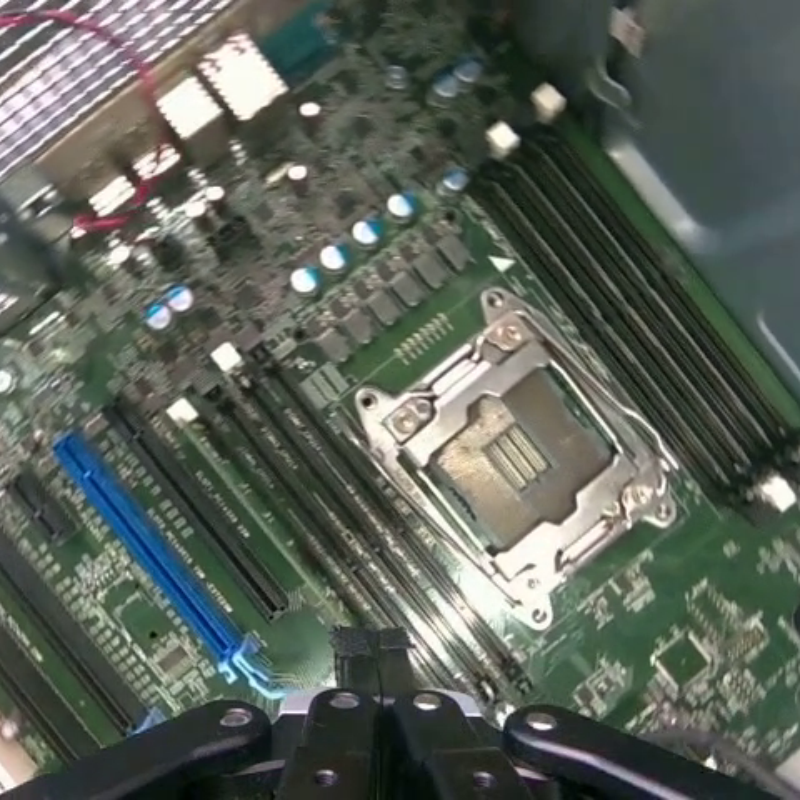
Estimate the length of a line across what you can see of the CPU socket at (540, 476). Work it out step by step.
True size ≈ 8.2 cm
Edge pixels: (443, 362), (601, 547)
Apparent size = √((601 - 443)² + (547 - 362)²) = 243 px
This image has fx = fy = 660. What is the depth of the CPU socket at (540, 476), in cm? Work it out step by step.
Distance from the camera = focal length × true size / apparent size = 660 × 8.2 / 243 = 22.3 cm
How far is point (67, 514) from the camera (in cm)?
22.1
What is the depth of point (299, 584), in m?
0.223
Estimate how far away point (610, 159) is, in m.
0.228
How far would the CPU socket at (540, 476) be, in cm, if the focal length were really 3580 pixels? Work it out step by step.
Distance from the camera = focal length × true size / apparent size = 3580 × 8.2 / 243 = 120.8 cm
